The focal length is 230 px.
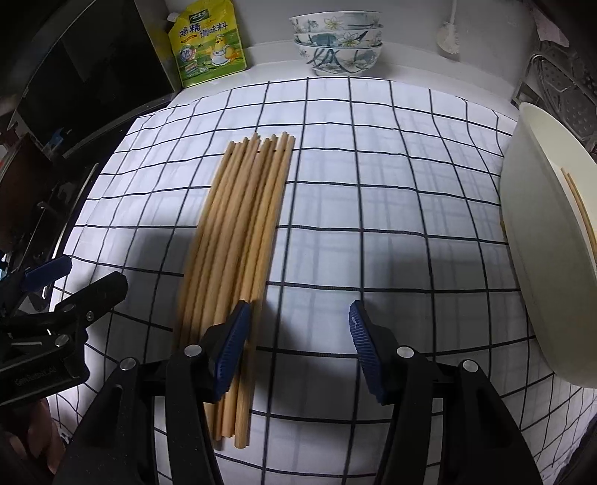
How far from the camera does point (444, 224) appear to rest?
0.470ft

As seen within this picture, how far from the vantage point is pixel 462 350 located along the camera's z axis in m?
0.108

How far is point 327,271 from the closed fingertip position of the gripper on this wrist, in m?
0.032

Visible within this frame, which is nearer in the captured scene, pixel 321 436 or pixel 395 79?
pixel 321 436

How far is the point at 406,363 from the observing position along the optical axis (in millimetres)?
69

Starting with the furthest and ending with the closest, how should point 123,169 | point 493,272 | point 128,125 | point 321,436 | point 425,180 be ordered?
point 128,125 > point 123,169 > point 425,180 > point 493,272 > point 321,436

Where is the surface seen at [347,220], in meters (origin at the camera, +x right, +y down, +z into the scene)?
(0.032, -0.023, 0.151)

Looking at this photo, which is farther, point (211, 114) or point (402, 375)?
point (211, 114)

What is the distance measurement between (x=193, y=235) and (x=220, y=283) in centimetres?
4.9

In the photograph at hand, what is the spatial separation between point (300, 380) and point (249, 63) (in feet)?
1.505

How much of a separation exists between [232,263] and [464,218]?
17.3cm

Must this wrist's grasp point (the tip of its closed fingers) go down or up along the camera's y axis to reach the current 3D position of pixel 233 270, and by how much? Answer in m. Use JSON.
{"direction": "up", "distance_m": 0.026}

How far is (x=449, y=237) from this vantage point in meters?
0.139

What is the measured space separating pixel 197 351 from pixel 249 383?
5.5cm

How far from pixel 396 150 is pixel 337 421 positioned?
20.8 centimetres

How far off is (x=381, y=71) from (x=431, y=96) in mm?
130

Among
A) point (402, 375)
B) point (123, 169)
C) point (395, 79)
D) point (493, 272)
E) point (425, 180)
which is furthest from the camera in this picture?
point (395, 79)

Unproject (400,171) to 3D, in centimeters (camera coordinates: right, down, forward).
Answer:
(8.1, -6.7, 16.5)

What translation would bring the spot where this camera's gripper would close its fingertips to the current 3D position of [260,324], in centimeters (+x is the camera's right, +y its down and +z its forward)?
(-2.4, 0.4, -0.1)

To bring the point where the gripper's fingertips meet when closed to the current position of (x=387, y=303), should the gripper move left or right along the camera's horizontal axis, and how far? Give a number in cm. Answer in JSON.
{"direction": "right", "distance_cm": 5.0}

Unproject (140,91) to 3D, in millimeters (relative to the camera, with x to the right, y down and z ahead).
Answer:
(-295, -302, 263)

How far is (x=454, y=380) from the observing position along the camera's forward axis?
6.0 cm

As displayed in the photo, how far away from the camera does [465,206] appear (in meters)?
0.147

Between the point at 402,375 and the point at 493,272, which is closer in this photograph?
the point at 402,375

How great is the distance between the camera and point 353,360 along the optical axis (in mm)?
115

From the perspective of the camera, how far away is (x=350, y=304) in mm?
123

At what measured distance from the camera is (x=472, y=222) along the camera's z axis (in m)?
0.142
